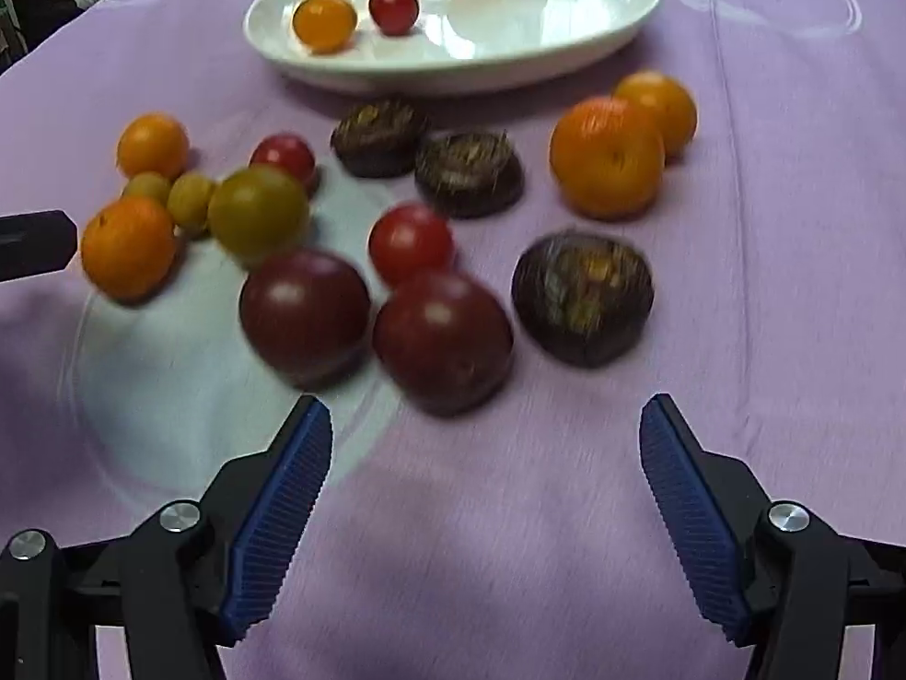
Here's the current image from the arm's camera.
To fit around the large orange at <609, 140>, the fingers should spread 0.042 metres.
Relative to the camera, the red tomato at <410, 240> sits at a depth of 0.184 metres.
The white plate sits 0.311 metres from the camera.
